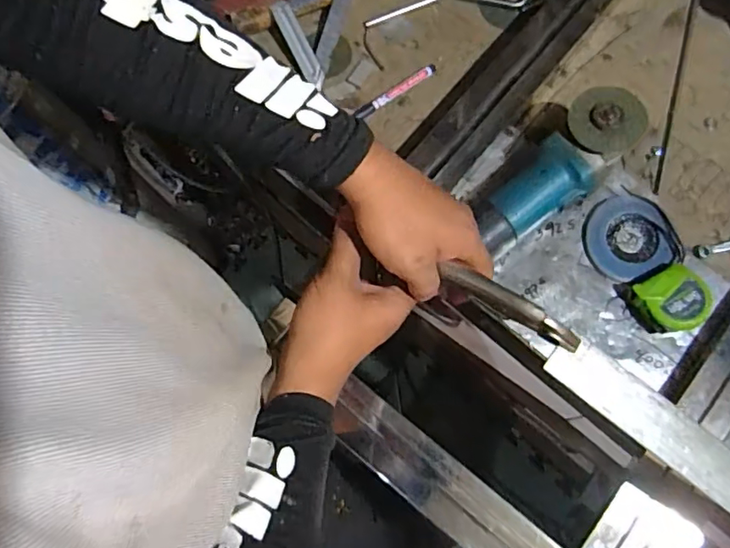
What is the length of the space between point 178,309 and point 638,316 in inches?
18.31

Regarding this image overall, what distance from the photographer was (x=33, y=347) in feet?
0.699

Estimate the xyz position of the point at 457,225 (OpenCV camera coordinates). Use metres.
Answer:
(0.069, -0.036, 0.414)

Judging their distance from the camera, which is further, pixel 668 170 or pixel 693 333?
pixel 668 170

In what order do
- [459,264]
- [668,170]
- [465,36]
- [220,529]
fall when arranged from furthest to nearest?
[465,36] > [668,170] > [459,264] > [220,529]

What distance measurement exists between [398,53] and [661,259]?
0.398 m

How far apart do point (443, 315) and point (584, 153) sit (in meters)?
0.281

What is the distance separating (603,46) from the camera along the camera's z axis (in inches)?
26.72

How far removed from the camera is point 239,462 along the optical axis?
34.9cm

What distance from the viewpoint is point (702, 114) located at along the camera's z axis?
64.2 centimetres

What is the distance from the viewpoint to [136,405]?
252 millimetres

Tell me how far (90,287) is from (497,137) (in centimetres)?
50.5

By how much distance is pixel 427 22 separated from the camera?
2.343 feet

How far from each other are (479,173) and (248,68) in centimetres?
34.6

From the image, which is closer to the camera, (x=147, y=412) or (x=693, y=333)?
(x=147, y=412)

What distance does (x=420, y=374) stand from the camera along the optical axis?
135.9 cm

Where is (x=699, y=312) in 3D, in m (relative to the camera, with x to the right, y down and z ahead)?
(0.331, 0.038, 0.538)

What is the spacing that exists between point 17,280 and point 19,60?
7.97 inches

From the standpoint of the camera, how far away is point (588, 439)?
2.696 ft

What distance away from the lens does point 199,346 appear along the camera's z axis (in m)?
0.337

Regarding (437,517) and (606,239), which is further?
(606,239)

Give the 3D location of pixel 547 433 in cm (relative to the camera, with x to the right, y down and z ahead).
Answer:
(39.8, 34.6, 120.8)

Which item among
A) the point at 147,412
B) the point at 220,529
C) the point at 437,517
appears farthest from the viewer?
the point at 437,517
